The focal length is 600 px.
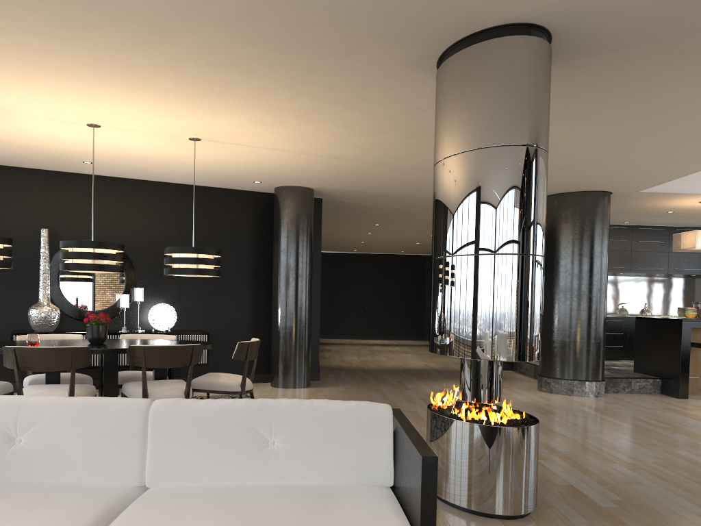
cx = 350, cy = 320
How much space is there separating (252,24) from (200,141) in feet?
8.86

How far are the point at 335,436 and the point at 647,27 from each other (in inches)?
111

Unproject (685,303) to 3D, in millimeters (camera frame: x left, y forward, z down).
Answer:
(-6643, 11980, -341)

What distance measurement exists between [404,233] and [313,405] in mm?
11390

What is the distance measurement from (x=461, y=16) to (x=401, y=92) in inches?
48.0

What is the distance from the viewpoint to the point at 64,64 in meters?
4.03

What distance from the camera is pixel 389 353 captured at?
14.3 m

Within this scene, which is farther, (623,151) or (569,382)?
(569,382)

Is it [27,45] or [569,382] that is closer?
[27,45]

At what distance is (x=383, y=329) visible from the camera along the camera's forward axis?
19.2 m

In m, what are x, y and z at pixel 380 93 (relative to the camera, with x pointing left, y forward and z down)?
(-0.22, 4.44, -1.67)

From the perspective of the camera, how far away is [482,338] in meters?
3.39

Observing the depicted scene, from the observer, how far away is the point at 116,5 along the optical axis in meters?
3.19

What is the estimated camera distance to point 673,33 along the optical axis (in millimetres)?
3369

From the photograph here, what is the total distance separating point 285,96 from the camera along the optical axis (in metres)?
4.55

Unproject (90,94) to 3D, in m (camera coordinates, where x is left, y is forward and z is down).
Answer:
(1.98, 4.60, -1.73)

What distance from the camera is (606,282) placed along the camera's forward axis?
807cm

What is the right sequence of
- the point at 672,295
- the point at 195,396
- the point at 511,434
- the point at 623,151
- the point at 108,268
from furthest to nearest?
the point at 672,295, the point at 195,396, the point at 623,151, the point at 108,268, the point at 511,434

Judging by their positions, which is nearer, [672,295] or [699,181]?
[699,181]

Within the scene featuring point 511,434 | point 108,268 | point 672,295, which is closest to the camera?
point 511,434

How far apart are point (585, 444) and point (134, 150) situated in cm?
530

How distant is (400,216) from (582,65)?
23.0 feet

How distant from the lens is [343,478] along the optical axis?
2.36 metres
